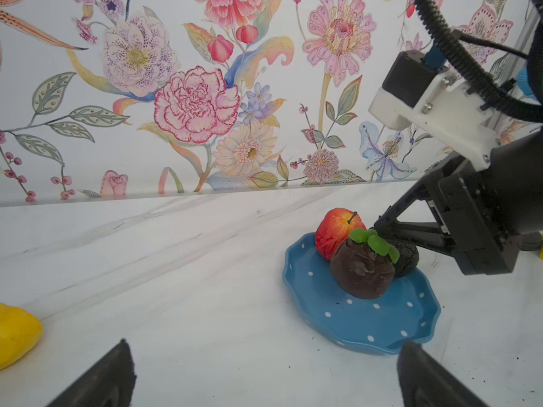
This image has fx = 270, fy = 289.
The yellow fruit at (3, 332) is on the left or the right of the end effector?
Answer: left
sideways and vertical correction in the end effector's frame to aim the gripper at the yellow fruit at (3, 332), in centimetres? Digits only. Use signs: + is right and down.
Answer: -22.9, 11.1
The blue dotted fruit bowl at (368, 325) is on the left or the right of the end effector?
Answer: right
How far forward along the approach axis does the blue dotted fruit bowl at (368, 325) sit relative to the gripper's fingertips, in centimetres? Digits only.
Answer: 15.6
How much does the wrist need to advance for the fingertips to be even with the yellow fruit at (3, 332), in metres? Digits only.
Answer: 0.100
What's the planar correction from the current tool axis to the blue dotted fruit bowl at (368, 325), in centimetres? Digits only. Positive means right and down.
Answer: 11.6, 16.8
